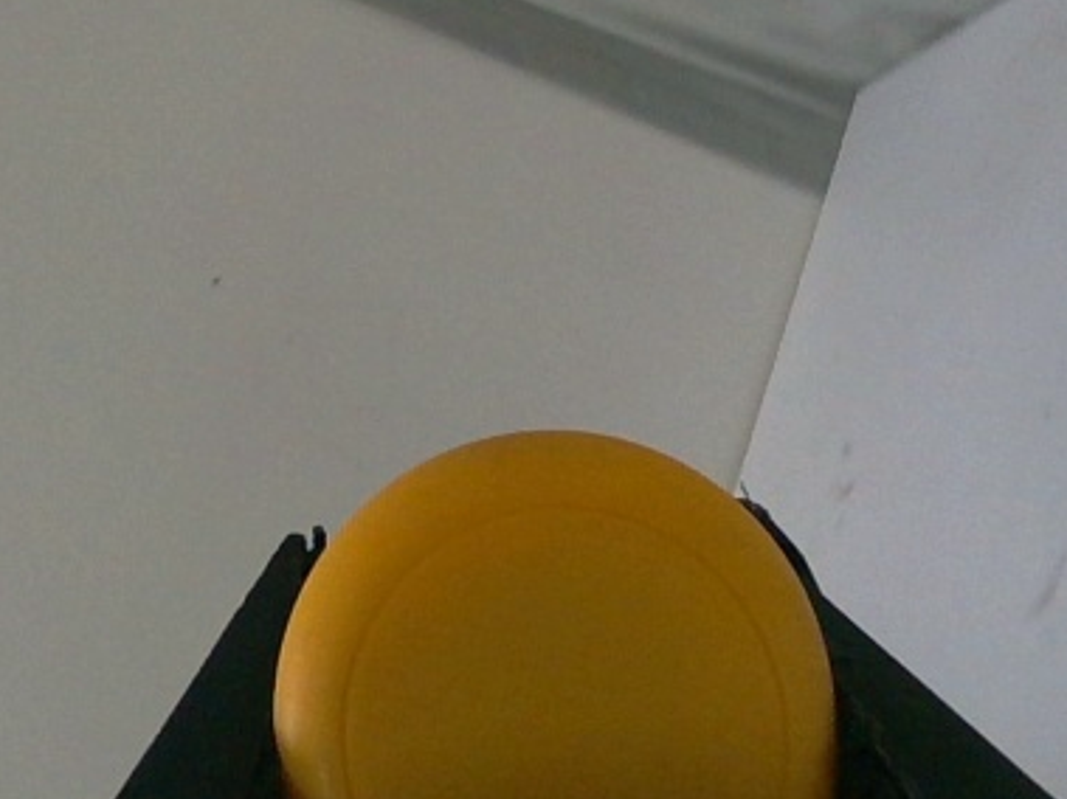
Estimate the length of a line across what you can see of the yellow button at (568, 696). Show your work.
Actual size ≈ 3.6 cm
Endpoints: (277, 696), (831, 696)
Size in the image = 831 - 277 = 554 px
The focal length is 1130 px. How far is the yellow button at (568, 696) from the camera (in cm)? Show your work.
Depth = focal length * actual size / size in the image = 1130 * 3.6 / 554 = 7.3 cm
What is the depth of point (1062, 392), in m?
0.537
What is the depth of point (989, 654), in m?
0.520
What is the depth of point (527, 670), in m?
0.071
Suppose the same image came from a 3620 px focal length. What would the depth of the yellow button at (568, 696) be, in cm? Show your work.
Depth = focal length * actual size / size in the image = 3620 * 3.6 / 554 = 23.5 cm
